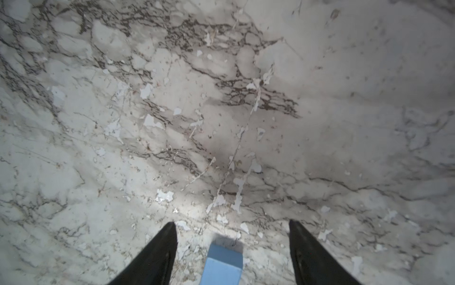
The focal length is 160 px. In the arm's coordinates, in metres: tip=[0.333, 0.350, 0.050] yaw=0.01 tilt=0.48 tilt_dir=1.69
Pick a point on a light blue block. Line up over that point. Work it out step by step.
Light blue block: pixel (223, 267)
Spot straight below the gripper: (232, 207)
Error right in the picture ≈ -0.006 m
Error up in the picture ≈ -0.039 m
Picture right, in the arm's axes = (cos(yaw), sin(yaw)) = (cos(0.01), sin(0.01)) = (1.000, 0.010)
Picture up, in the arm's axes = (-sin(yaw), cos(yaw)) = (-0.010, 1.000)
Move = error right * picture right + error up * picture up = -0.006 * (1.000, 0.010) + (-0.039) * (-0.010, 1.000) = (-0.006, -0.039) m
New position = tip + move = (0.333, 0.350) + (-0.006, -0.039) = (0.327, 0.311) m
Distance to move = sqrt((-0.006)^2 + (-0.039)^2) = 0.039 m
Lined up before moving (within 0.02 m)? 0.039 >= 0.02, so no
